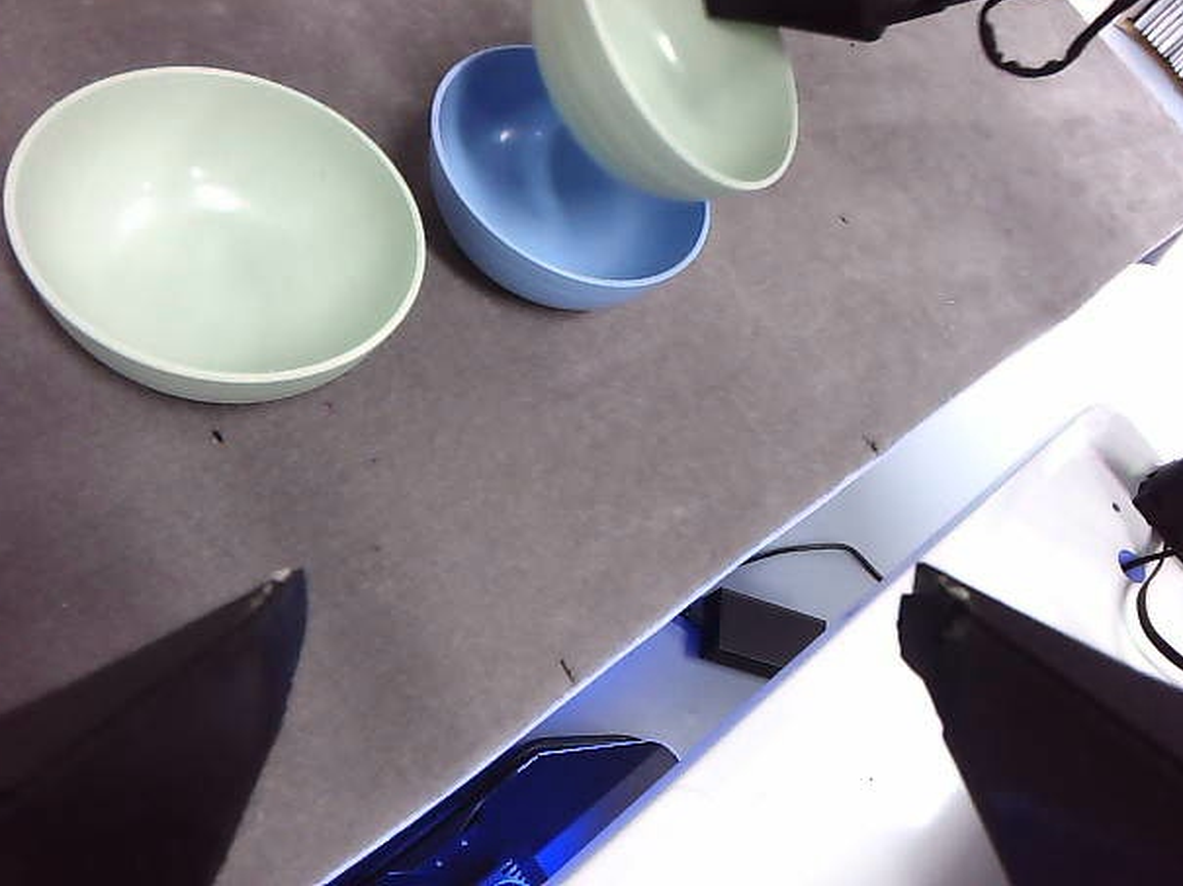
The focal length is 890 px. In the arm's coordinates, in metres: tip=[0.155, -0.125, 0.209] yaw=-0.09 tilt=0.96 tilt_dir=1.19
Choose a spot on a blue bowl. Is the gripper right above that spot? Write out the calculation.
Blue bowl: pixel (566, 235)
Spot straight below the gripper: (373, 799)
Error right in the image ≈ 0.060 m
Error up in the image ≈ 0.268 m
Image right, in the arm's axes = (cos(yaw), sin(yaw)) = (cos(-0.09), sin(-0.09)) = (0.996, -0.090)
Image up, in the arm's axes = (-sin(yaw), cos(yaw)) = (0.090, 0.996)
Move = error right * image right + error up * image up = 0.060 * (0.996, -0.090) + 0.268 * (0.090, 0.996) = (0.084, 0.262) m
Target = tip + move = (0.155, -0.125) + (0.084, 0.262) = (0.239, 0.137) m
Distance to move = sqrt(0.084^2 + 0.262^2) = 0.275 m
Lined up (within 0.02 m)? 0.275 >= 0.02, so no
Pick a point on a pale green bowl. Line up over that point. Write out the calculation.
Pale green bowl: pixel (214, 231)
Spot straight below the gripper: (373, 799)
Error right in the image ≈ -0.093 m
Error up in the image ≈ 0.208 m
Image right, in the arm's axes = (cos(yaw), sin(yaw)) = (cos(-0.09), sin(-0.09)) = (0.996, -0.090)
Image up, in the arm's axes = (-sin(yaw), cos(yaw)) = (0.090, 0.996)
Move = error right * image right + error up * image up = -0.093 * (0.996, -0.090) + 0.208 * (0.090, 0.996) = (-0.074, 0.216) m
Target = tip + move = (0.155, -0.125) + (-0.074, 0.216) = (0.081, 0.091) m
Distance to move = sqrt((-0.074)^2 + 0.216^2) = 0.228 m
Lined up to begin with (within 0.02 m)? 0.228 >= 0.02, so no
